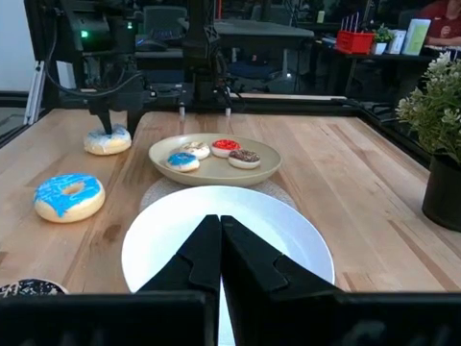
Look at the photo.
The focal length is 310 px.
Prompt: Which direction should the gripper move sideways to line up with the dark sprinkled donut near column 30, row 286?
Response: left

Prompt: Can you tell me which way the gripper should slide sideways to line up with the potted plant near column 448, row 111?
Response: right

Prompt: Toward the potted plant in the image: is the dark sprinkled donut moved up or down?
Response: up

